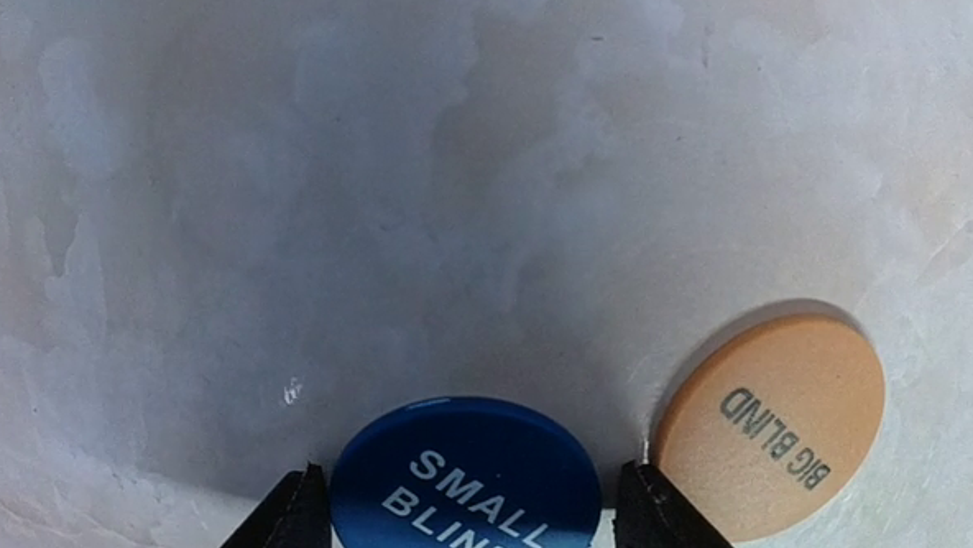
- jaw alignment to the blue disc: 0.001m to the left, 0.003m up
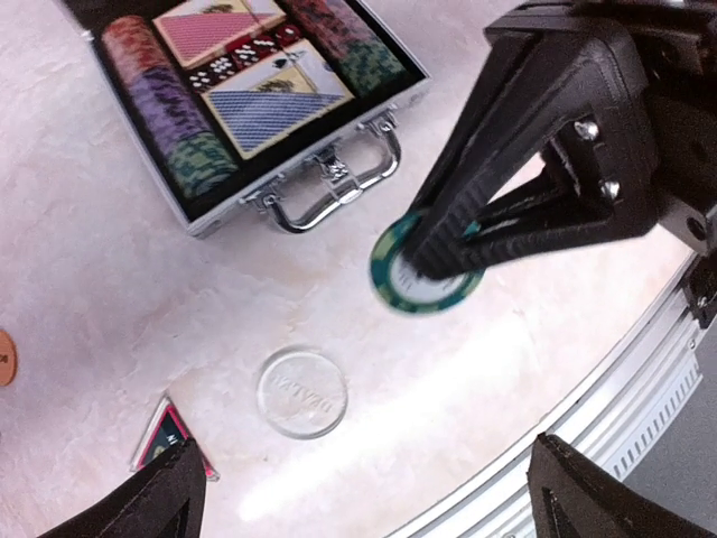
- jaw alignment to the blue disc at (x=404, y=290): 0.014m to the right, 0.025m up
